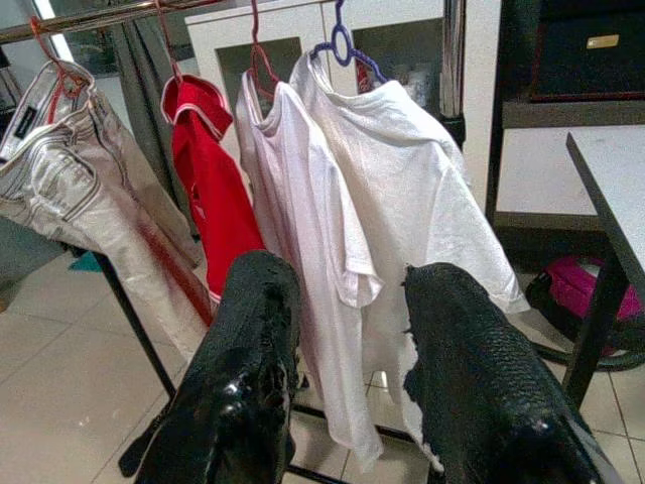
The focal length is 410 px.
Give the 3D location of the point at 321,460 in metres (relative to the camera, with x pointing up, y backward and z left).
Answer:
(-0.500, -0.903, 0.000)

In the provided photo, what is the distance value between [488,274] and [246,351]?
35.8cm

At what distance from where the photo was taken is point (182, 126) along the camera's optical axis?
496 mm

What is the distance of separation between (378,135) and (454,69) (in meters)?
0.110

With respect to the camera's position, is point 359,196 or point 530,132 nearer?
point 359,196

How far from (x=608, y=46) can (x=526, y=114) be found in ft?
0.626

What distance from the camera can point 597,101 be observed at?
34.78 inches

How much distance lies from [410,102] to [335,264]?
18.8 centimetres

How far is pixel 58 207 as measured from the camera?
54.2 centimetres

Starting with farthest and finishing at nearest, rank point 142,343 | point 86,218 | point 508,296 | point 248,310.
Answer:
point 142,343 → point 86,218 → point 508,296 → point 248,310

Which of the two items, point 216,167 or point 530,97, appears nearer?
point 216,167

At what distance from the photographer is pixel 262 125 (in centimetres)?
50.1

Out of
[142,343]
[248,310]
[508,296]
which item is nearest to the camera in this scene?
[248,310]

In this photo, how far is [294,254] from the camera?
0.547 m

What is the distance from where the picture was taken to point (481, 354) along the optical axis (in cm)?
6.6

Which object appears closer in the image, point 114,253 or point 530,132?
point 114,253

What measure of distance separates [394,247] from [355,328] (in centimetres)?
14.1

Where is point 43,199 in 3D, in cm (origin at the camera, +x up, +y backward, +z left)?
(4.8, -54.2, 37.1)

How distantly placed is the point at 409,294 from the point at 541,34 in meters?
0.991

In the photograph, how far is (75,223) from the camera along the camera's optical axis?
21.50 inches

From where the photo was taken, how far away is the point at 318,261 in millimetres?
499

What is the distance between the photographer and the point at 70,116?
0.546 meters

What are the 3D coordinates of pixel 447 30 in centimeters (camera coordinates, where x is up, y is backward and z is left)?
(20.3, -40.3, -12.5)
